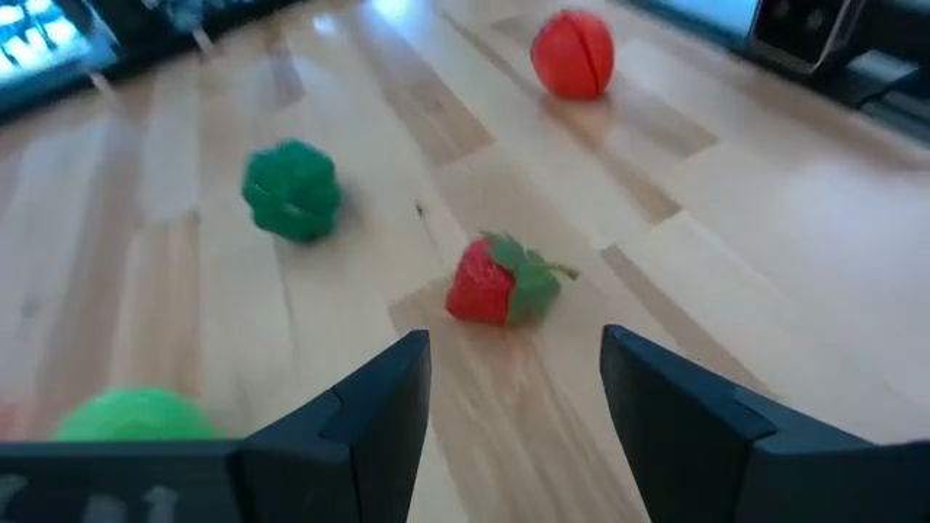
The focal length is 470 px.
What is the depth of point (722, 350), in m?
0.16
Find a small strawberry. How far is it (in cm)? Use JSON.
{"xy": [504, 285], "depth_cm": 17.3}
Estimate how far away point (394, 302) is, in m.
0.21
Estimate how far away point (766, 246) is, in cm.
18.5
